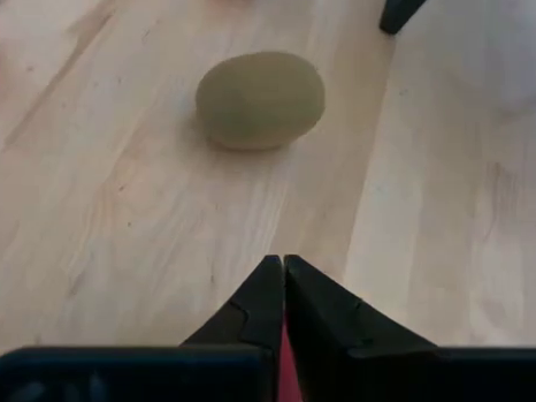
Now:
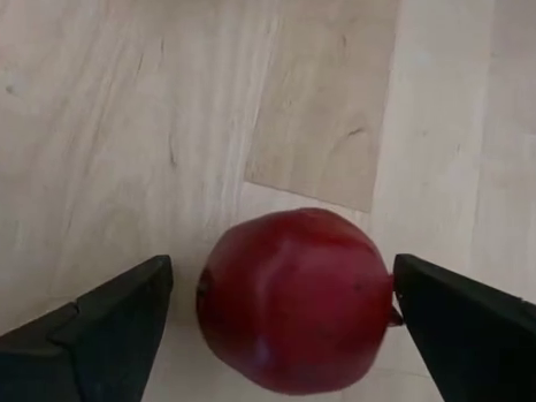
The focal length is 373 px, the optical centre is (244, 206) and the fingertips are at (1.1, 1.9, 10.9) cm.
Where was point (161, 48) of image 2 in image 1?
[215, 211]
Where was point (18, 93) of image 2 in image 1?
[133, 226]
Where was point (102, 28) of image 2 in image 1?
[185, 194]
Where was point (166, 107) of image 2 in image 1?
[212, 246]
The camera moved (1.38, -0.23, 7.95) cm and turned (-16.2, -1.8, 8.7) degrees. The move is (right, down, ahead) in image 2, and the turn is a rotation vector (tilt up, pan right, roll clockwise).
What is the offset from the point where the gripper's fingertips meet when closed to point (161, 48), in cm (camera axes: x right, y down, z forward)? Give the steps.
Match in image 1: (215, 211)
Lens distortion: small
Without the rotation = (215, 211) rotated by (16.2, 1.8, -8.7) degrees = (219, 107)
Shift in y = 107 - 48 = 59 px
Pixels from centre = 107 - 206 = -99 px
Depth = (focal length * move down - pixels from centre * move ahead) / shift = (373 * (-0.23) - (-99) * 7.95) / 59 = (-85.79 - (-787.05)) / 59 = 701.26 / 59 = 11.9 cm
Right of the camera = (x - centre x) * depth / focal length = (161 - 244) * 11.9 / 373 = -2.6 cm
Down from the camera = (y - centre y) * depth / focal length = (48 - 206) * 11.9 / 373 = -5.0 cm
Offset = (right, down, depth) - fingertips = (-2.6, -5.0, 11.9) - (1.1, 1.9, 10.9) = (-3.7, -6.9, 1.0) cm
Between the fingers? no
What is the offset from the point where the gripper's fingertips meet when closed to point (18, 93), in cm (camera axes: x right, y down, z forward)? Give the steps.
Match in image 1: (133, 226)
Lens distortion: small
Without the rotation = (133, 226) rotated by (16.2, 1.8, -8.7) degrees = (140, 136)
Shift in x = 140 - 18 = 122 px
Pixels from centre = 140 - 244 = -104 px
Depth = (focal length * move right - pixels from centre * move ahead) / shift = (373 * 1.38 - (-104) * 7.95) / 122 = (514.74 - (-826.8)) / 122 = 1341.54 / 122 = 11.0 cm
Right of the camera = (x - centre x) * depth / focal length = (18 - 244) * 11.0 / 373 = -6.7 cm
Down from the camera = (y - centre y) * depth / focal length = (93 - 206) * 11.0 / 373 = -3.3 cm
Offset = (right, down, depth) - fingertips = (-6.7, -3.3, 11.0) - (1.1, 1.9, 10.9) = (-7.8, -5.2, 0.1) cm
Between the fingers? no
